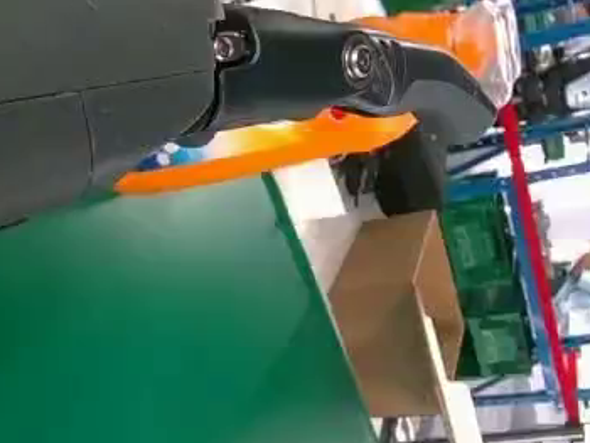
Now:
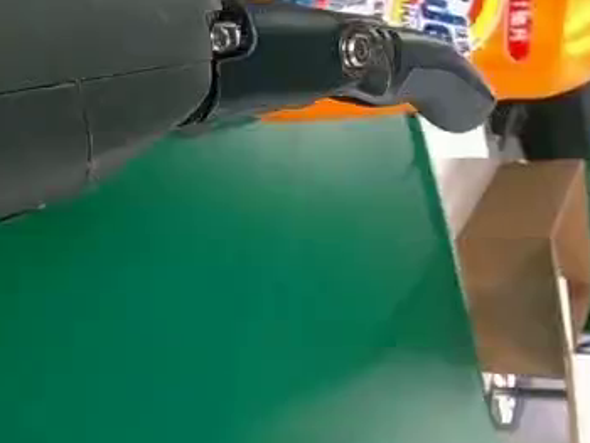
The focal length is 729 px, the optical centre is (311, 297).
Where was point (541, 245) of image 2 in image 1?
[407, 290]
